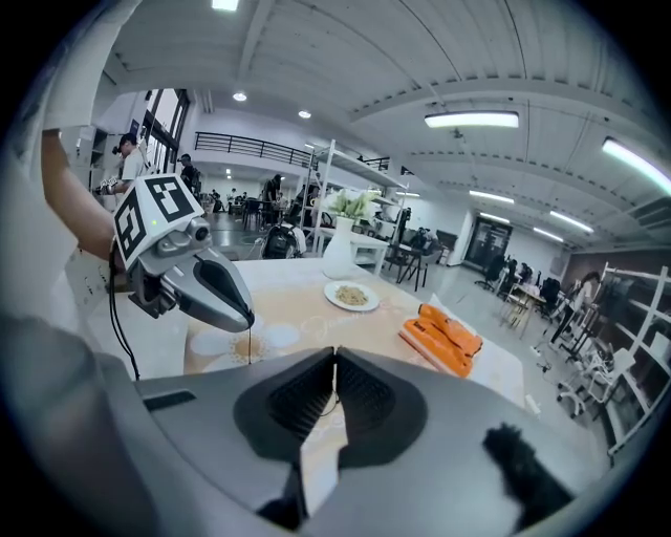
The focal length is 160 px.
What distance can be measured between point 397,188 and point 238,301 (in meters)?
3.900

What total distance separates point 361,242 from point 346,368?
1636mm

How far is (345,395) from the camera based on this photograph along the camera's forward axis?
0.281 feet

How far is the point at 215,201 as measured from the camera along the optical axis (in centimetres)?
392.6

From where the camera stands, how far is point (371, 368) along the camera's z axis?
0.074 meters

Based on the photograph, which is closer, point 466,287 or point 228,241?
point 228,241

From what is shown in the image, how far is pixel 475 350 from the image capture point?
0.648 ft

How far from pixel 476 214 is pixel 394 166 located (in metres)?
4.285

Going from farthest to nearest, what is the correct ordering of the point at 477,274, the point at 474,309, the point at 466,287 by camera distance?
the point at 477,274, the point at 466,287, the point at 474,309

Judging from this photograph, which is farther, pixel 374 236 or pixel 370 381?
pixel 374 236

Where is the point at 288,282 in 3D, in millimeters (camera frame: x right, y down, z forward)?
(-150, 37, 450)

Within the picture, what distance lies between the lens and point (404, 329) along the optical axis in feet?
1.004

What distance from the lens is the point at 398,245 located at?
2.779 m

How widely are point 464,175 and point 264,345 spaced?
5202mm

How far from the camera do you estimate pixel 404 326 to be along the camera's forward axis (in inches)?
12.13

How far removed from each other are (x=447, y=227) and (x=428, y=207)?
1014 millimetres

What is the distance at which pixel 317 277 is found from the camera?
52.1 cm

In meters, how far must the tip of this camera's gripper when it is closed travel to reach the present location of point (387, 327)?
0.270

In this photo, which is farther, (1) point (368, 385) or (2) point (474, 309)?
(2) point (474, 309)

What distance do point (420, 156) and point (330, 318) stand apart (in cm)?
435.8

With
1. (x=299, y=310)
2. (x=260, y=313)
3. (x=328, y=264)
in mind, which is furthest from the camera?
(x=328, y=264)

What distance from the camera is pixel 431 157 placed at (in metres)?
2.873

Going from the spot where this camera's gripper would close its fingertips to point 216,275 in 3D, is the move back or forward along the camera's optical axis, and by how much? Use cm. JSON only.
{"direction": "forward", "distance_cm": 3.4}

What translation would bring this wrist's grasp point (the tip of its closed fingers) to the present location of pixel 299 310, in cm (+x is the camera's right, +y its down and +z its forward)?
(-8.3, 3.8, 23.2)

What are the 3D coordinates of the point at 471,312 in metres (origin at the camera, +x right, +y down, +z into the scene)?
(2.289, 0.729, 2.218)

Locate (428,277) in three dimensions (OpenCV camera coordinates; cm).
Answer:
(216.4, 17.7, 354.4)

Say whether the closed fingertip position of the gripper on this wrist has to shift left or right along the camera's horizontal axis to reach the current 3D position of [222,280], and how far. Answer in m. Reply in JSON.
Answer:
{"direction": "left", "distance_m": 0.116}
